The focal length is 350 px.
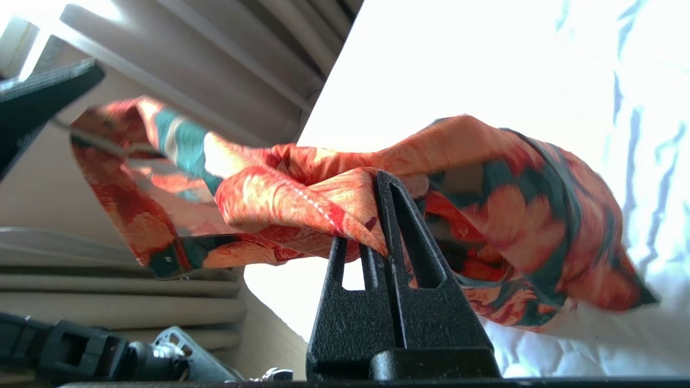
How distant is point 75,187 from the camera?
1.220m

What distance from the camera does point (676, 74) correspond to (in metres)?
0.594

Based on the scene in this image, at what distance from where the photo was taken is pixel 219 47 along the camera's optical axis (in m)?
1.643

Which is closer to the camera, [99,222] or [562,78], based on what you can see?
[562,78]

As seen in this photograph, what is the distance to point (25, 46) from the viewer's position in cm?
109.8

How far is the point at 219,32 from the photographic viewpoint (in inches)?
64.18

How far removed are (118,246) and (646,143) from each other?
163.4cm

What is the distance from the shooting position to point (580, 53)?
0.688 metres

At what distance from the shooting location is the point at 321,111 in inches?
39.98

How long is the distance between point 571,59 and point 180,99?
4.898ft

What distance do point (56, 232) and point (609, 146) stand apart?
1.615 metres

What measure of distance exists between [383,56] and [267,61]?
106.5cm

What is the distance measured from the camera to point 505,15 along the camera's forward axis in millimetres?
800

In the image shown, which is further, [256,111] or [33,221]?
[256,111]

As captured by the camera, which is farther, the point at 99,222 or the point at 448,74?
the point at 99,222

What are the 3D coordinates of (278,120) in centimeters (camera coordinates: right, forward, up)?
(-37.8, 198.2, 43.1)

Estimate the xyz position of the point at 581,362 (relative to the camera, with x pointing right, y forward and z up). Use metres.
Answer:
(0.388, 0.557, -0.274)
